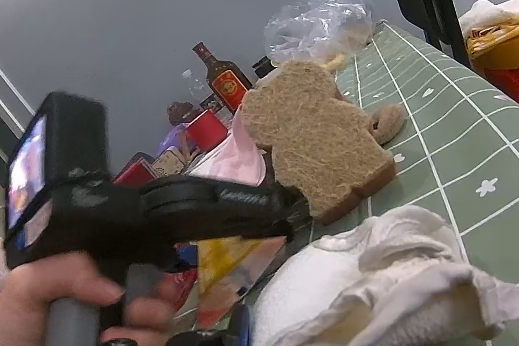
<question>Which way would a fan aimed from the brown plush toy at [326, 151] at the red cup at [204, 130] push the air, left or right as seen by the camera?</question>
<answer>left</answer>
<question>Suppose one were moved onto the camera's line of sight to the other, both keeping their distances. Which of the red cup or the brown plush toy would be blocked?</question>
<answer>the red cup</answer>
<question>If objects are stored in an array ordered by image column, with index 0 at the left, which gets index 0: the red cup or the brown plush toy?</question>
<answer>the red cup</answer>
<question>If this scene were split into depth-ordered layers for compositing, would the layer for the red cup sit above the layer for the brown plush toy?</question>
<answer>no</answer>
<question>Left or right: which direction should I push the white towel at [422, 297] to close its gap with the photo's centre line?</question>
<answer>left</answer>
